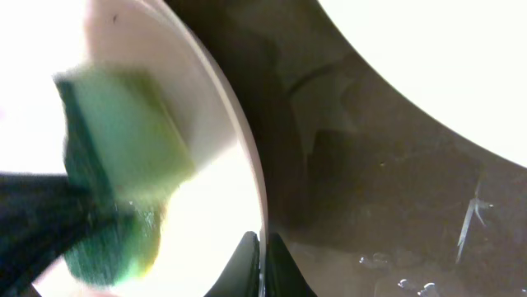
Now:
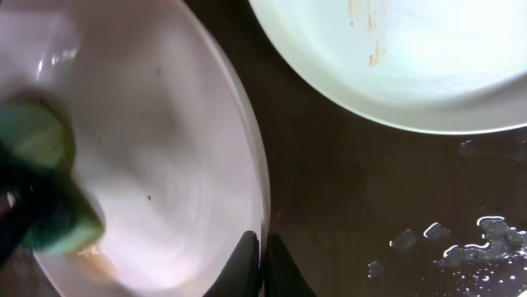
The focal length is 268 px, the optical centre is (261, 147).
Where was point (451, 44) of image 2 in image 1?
out of view
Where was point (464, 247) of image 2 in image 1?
out of view
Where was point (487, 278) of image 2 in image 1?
out of view
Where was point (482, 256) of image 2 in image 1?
out of view
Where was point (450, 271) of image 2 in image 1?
out of view
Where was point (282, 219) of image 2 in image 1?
[294, 243]
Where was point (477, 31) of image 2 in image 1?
out of view
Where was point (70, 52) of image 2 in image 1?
out of view
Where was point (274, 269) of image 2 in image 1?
on the gripper
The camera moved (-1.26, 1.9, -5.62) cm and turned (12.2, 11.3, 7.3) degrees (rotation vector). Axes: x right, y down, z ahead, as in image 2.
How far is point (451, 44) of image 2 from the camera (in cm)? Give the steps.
In image 1: out of view, so can't triangulate
Depth ~ 12.3 cm
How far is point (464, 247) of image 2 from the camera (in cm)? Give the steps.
In image 1: out of view, so can't triangulate
Depth ~ 13.7 cm
